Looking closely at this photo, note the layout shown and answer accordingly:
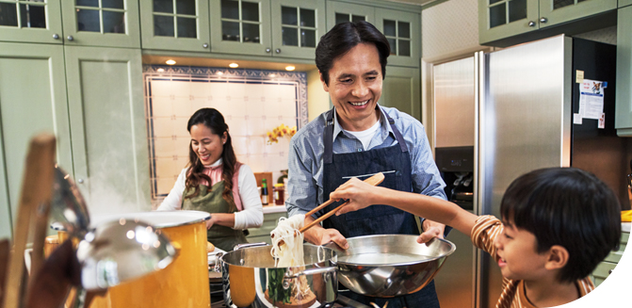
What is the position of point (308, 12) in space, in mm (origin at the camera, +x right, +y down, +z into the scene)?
(-56, -1056, 3029)

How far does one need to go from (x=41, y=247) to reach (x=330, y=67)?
1188 mm

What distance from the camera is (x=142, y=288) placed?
1.89 ft

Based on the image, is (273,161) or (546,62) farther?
(273,161)

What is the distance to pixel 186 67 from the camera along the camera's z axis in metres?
3.10

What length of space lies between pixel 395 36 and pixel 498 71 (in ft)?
3.74

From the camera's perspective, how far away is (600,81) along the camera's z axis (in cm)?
213

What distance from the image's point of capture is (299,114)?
3492 mm

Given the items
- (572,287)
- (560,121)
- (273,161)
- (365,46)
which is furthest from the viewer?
(273,161)

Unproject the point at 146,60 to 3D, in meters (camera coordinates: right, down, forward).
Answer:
(-1.18, -0.65, 2.83)

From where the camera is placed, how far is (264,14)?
286 cm

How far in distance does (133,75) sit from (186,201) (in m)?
0.97

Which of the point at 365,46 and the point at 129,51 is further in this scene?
the point at 129,51

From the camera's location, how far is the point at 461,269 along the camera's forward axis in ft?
8.59

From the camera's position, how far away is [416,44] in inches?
134

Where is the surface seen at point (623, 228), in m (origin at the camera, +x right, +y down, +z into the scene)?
(1.36, 0.33, 1.79)

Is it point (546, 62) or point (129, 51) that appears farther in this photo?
point (129, 51)

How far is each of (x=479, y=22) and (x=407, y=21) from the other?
84cm

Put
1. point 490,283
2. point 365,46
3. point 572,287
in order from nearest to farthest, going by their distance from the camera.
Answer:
point 572,287 < point 365,46 < point 490,283

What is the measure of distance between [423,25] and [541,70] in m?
1.45

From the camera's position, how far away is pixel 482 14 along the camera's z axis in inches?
102

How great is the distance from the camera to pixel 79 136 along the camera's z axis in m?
2.42

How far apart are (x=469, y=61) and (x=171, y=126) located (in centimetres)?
215
